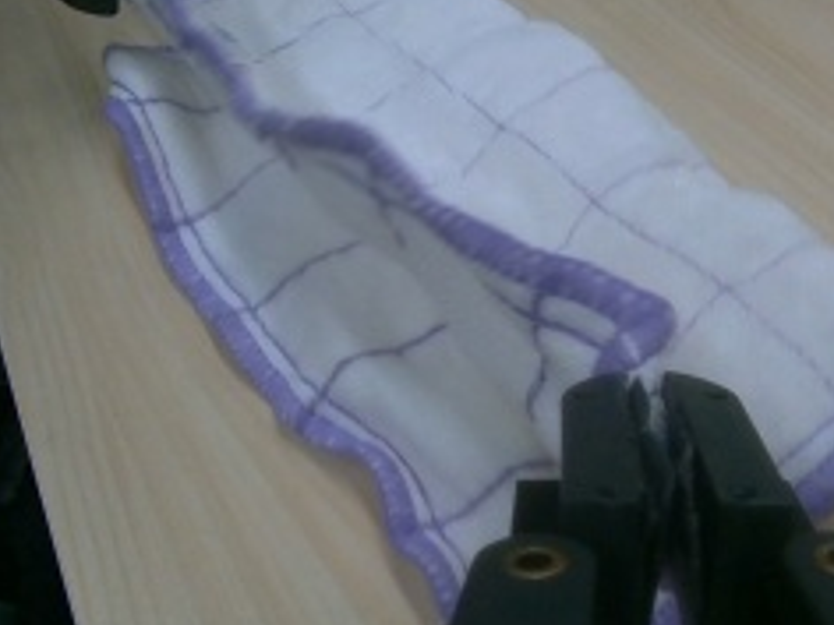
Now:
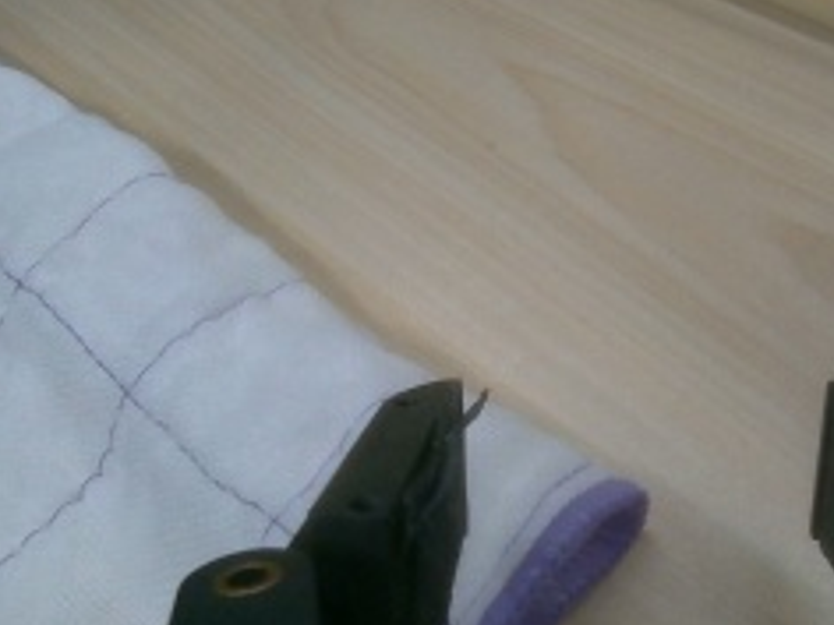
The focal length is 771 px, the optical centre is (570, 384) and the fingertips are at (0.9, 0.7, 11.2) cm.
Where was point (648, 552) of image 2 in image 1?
out of view
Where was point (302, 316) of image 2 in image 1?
[725, 184]
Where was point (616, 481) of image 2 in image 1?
out of view
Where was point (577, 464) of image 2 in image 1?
out of view
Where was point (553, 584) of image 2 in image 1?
out of view
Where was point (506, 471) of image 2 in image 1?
out of view
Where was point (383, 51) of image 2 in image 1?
[768, 27]
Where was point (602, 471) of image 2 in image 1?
out of view
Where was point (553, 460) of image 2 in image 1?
out of view
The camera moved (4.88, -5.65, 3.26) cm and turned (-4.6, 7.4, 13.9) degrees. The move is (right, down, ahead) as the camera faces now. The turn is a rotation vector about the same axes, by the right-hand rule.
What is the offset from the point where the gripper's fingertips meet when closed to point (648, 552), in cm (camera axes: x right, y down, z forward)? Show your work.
In image 1: out of view, so can't triangulate
Depth ≈ 13.7 cm
Right of the camera = (x − centre x) × depth / focal length = (648 − 570) × 13.7 / 771 = 1.4 cm
Down from the camera = (y − centre y) × depth / focal length = (552 − 384) × 13.7 / 771 = 3.0 cm
Offset = (right, down, depth) − fingertips = (1.4, 3.0, 13.7) − (0.9, 0.7, 11.2) = (0.5, 2.3, 2.5) cm
Between the fingers? no
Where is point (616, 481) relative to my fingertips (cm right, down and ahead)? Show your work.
In image 1: out of view, so can't triangulate
Depth ≈ 12.8 cm
Right of the camera = (x − centre x) × depth / focal length = (616 − 570) × 12.8 / 771 = 0.8 cm
Down from the camera = (y − centre y) × depth / focal length = (481 − 384) × 12.8 / 771 = 1.6 cm
Offset = (right, down, depth) − fingertips = (0.8, 1.6, 12.8) − (0.9, 0.7, 11.2) = (-0.1, 0.9, 1.6) cm
Between the fingers? maybe
